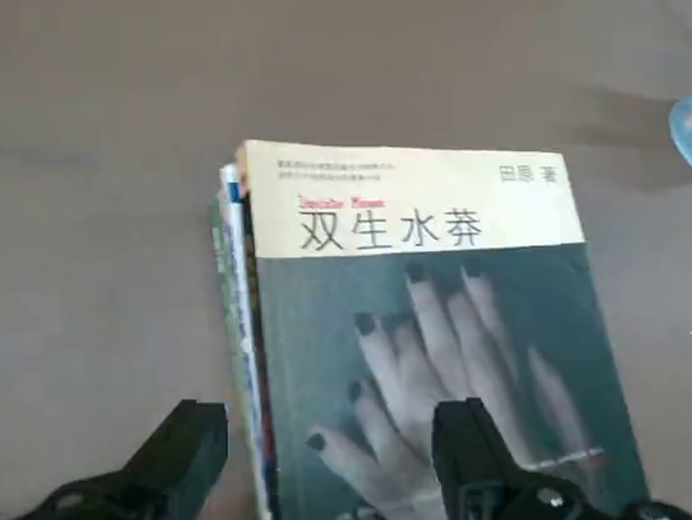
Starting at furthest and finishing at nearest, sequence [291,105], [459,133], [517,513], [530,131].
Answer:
[530,131], [459,133], [291,105], [517,513]

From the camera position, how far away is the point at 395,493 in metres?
0.175

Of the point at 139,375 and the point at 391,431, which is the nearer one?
the point at 391,431

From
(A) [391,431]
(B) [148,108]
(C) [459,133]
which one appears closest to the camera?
(A) [391,431]

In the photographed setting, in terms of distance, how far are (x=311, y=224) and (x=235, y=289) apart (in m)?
0.045

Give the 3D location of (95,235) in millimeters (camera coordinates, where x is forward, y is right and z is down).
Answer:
(224, -114, -11)

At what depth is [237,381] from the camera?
220 mm

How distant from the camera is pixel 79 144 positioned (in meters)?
0.234

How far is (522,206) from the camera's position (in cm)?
23.4

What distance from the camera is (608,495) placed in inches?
8.00

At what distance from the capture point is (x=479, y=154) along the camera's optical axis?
0.767 ft

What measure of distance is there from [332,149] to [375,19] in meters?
0.166

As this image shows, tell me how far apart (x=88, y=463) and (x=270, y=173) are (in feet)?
0.451

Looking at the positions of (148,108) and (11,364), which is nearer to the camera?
(11,364)

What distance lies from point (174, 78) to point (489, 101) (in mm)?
208

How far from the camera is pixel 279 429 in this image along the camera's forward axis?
169 mm

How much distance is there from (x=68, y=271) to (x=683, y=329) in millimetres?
384

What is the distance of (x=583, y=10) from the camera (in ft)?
1.353

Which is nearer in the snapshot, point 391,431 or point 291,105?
point 391,431

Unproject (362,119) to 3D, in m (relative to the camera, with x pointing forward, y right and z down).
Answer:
(0.295, 0.011, -0.086)

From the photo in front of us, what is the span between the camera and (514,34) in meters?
0.369

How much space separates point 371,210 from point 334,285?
38mm

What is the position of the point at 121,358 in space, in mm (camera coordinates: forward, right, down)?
(212, -97, 42)
